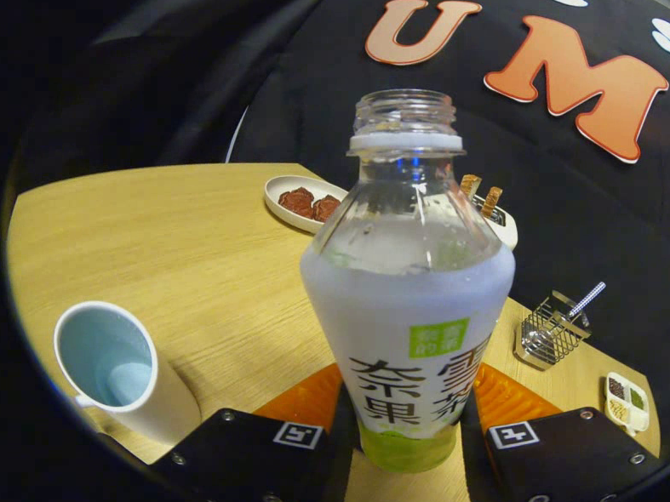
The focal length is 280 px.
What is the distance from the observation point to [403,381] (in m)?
0.07

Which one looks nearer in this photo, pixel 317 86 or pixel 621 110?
pixel 621 110

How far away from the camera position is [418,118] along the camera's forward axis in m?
0.06

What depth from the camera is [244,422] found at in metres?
0.08

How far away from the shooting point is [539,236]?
0.40 m

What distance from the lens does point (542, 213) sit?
1.266 feet

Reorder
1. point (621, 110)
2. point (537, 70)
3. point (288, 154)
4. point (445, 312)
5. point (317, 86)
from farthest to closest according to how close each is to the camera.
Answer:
point (288, 154) > point (317, 86) > point (537, 70) > point (621, 110) > point (445, 312)

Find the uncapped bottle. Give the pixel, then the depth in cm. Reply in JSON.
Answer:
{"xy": [407, 302], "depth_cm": 5.8}

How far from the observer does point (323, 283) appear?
70mm

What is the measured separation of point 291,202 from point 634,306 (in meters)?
0.69

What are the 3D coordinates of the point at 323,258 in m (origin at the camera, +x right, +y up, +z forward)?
(-0.003, -0.002, 0.073)

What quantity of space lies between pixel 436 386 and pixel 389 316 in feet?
0.12

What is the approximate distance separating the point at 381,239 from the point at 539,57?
58.6 centimetres

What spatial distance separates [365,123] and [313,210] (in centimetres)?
38.6

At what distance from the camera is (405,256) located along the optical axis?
0.06 meters

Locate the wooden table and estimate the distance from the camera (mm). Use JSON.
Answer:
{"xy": [198, 251], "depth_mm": 335}

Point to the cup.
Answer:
[113, 366]

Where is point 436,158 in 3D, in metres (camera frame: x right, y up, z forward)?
(0.025, 0.028, 0.066)

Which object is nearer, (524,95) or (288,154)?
(524,95)

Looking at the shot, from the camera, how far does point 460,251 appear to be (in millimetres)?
61
